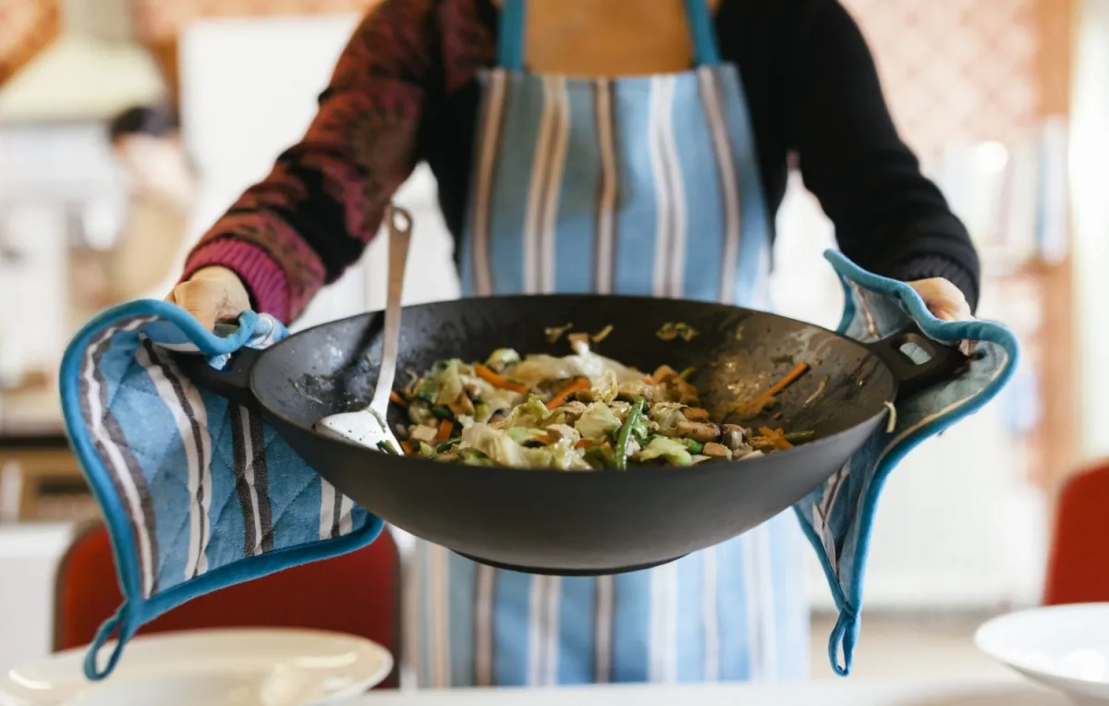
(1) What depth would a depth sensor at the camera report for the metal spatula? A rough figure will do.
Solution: 78 centimetres
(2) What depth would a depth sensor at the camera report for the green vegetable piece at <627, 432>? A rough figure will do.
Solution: 70 centimetres
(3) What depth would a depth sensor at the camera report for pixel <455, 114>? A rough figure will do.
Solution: 116 centimetres
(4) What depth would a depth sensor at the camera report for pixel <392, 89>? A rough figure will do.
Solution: 107 centimetres
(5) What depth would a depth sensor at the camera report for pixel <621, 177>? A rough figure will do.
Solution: 114 centimetres
